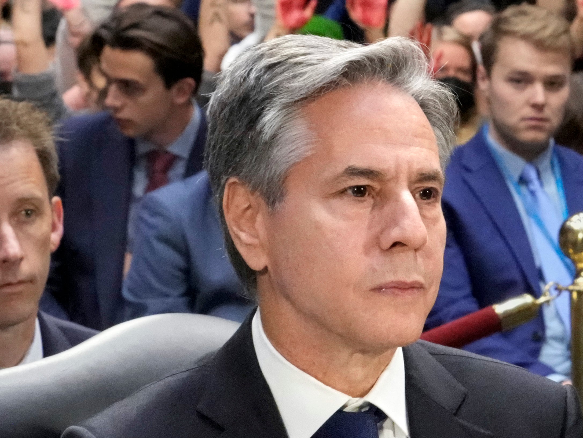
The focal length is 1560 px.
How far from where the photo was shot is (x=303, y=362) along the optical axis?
1612 mm

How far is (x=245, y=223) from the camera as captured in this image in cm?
163

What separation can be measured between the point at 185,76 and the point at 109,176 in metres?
0.33

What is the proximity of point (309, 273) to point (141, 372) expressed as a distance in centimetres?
30

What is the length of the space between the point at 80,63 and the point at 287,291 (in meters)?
3.40

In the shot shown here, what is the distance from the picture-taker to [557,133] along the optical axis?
4.53 metres

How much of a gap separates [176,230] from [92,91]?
1514mm

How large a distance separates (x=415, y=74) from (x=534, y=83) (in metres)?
2.25

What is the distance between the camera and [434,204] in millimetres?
1598

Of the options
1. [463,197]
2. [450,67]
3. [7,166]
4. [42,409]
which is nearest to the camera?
[42,409]

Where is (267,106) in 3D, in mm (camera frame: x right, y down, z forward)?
(-25, -114, 1578)

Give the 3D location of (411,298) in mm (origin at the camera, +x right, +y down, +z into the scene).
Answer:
(118, 78, 1532)

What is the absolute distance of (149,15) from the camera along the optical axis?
4.11 meters

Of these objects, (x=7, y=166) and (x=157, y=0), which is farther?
(x=157, y=0)

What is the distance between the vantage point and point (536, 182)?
3.89 meters

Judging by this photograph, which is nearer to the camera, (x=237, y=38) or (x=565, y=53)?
(x=565, y=53)

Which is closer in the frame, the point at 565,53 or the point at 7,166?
the point at 7,166

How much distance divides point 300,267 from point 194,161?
98.3 inches

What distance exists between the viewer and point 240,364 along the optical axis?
1611mm

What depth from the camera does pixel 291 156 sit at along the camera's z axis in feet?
5.10

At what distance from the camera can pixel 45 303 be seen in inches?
154

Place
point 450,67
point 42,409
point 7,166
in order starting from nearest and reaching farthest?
point 42,409
point 7,166
point 450,67

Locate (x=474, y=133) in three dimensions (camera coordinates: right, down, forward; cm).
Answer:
(55, -26, 471)
